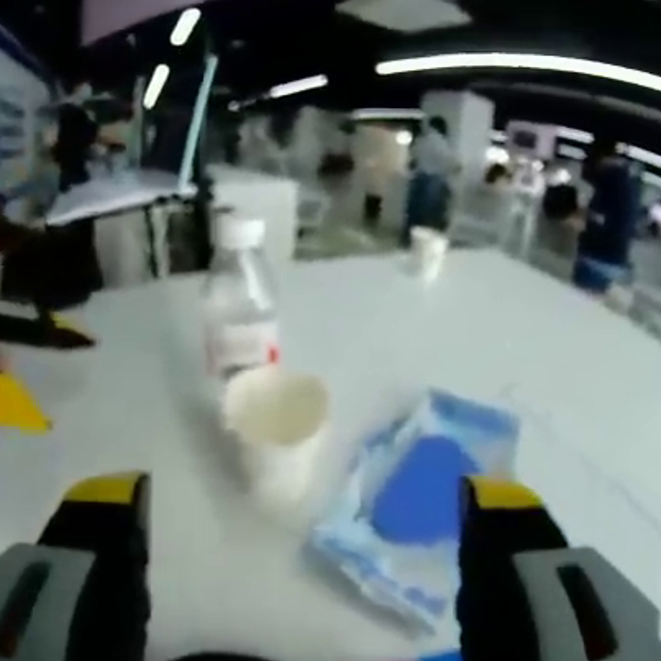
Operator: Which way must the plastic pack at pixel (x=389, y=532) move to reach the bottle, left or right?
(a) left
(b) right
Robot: (a) left
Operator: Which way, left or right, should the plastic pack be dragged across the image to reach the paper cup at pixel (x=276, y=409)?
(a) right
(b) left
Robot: (b) left
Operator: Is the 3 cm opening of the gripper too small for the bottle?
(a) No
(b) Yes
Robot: (b) Yes
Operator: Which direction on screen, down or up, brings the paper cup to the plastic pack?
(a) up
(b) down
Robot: (b) down
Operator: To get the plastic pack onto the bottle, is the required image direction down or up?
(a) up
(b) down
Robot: (a) up
